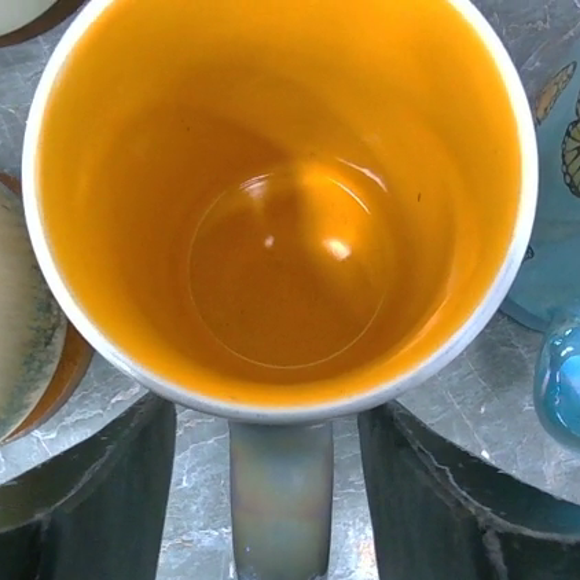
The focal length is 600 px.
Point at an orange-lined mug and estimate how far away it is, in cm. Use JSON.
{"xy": [281, 161], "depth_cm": 17.0}
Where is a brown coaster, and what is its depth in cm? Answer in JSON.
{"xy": [25, 33], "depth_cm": 23.2}
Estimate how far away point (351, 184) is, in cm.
17.1
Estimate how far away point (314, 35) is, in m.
0.12
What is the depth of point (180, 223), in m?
0.17
